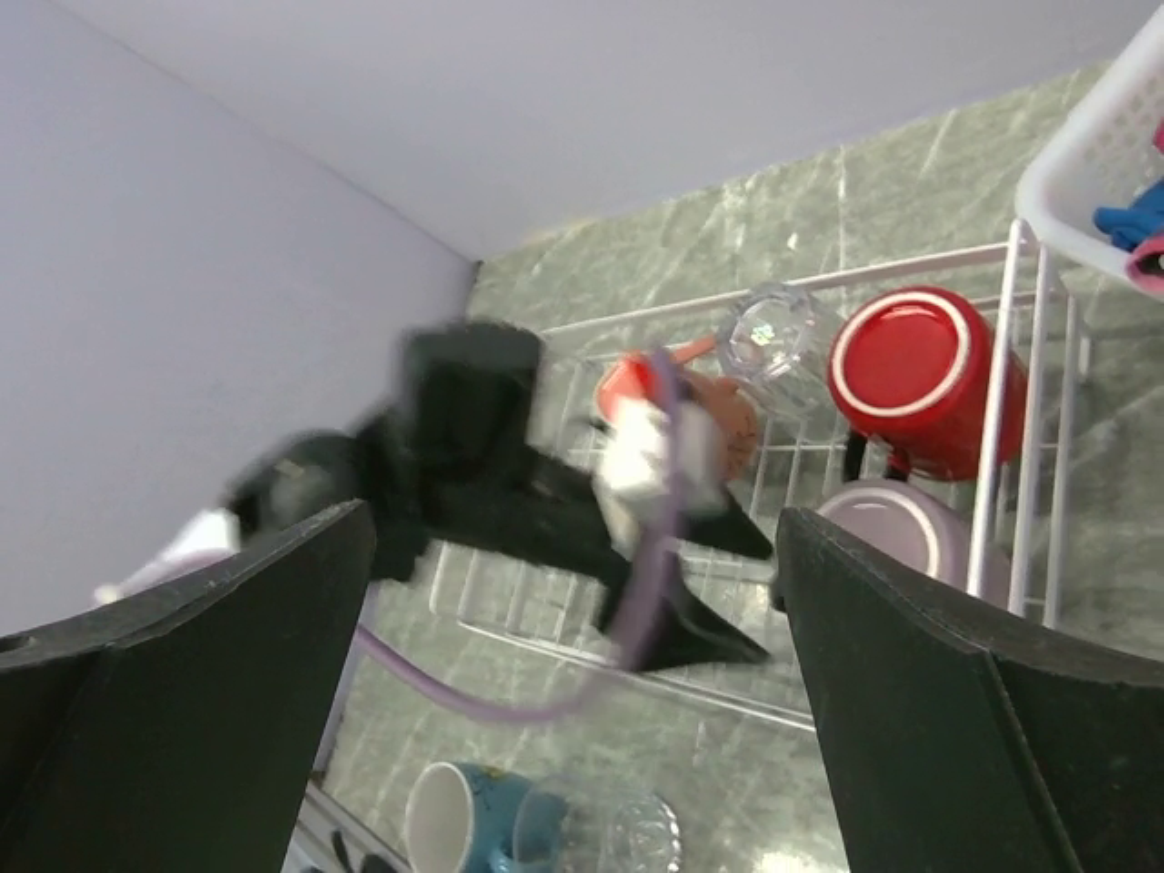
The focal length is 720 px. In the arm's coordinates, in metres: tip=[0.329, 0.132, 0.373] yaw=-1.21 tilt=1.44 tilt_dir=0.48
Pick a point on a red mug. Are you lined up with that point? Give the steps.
Red mug: at (912, 353)
Spot straight below the gripper: (1060, 714)
Gap right in the picture: about 0.011 m (as if seen from straight overhead; perspective puts the point's pixel left of the landing spot)
Gap up in the picture: about 0.157 m
Picture right, in the arm's axes = (cos(yaw), sin(yaw)) = (cos(-1.21), sin(-1.21)) = (0.353, -0.936)
Picture up, in the arm's axes = (-sin(yaw), cos(yaw)) = (0.936, 0.353)
Move = gap right * picture right + gap up * picture up = 0.011 * (0.353, -0.936) + 0.157 * (0.936, 0.353) = (0.151, 0.045) m
Goal = tip + move = (0.329, 0.132) + (0.151, 0.045) = (0.480, 0.177) m
Distance to move = sqrt(0.151^2 + 0.045^2) = 0.158 m
Lined up (within 0.02 m)? 0.158 >= 0.02, so no
